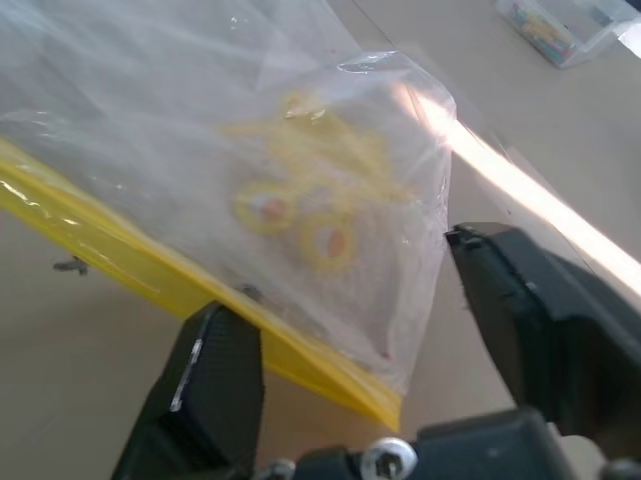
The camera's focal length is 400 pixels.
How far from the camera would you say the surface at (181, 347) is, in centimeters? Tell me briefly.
Roughly 7.5 centimetres from the viewpoint.
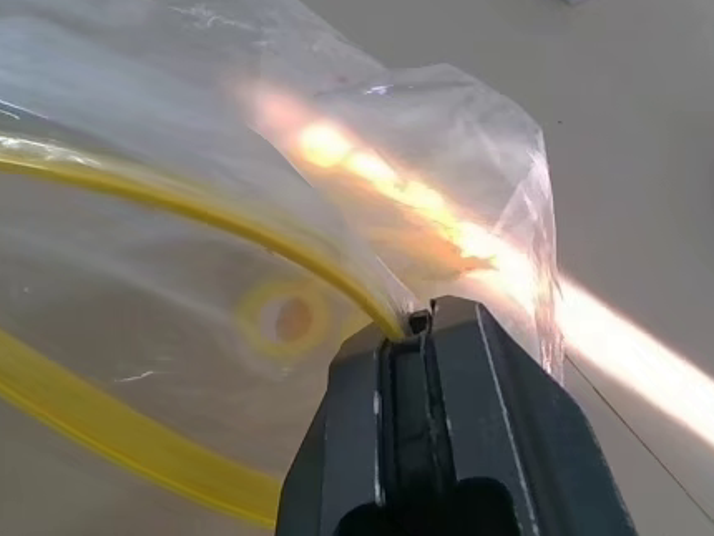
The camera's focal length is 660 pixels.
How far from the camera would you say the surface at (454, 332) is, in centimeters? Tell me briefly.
Roughly 7.8 centimetres from the viewpoint.
